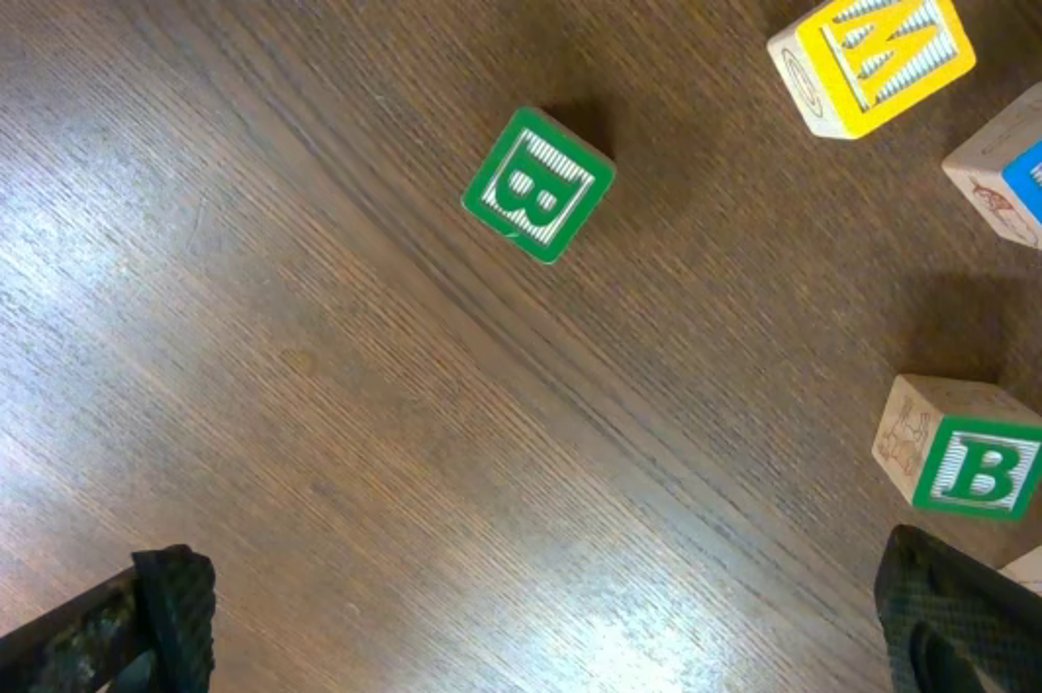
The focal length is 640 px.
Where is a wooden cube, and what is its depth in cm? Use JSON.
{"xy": [966, 443], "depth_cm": 17.2}
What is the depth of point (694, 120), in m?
0.181
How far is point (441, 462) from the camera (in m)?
0.233
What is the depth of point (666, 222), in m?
0.193
